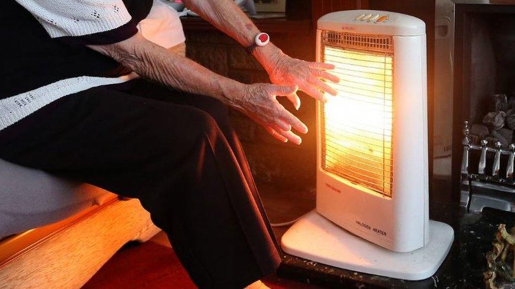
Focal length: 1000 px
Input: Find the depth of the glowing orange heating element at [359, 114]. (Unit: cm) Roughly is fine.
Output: 204 cm.
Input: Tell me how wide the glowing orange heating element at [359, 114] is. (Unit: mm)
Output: 148 mm.
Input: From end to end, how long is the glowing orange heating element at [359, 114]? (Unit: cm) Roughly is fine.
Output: 31 cm.
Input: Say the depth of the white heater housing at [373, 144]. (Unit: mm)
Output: 2046 mm.
